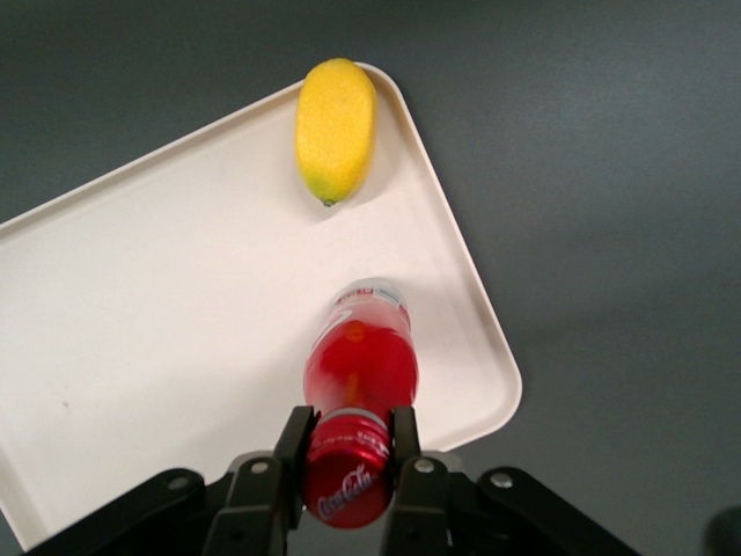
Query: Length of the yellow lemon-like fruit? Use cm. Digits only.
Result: 8.1
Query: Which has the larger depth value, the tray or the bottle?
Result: tray
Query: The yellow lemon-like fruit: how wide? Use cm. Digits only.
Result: 4.6
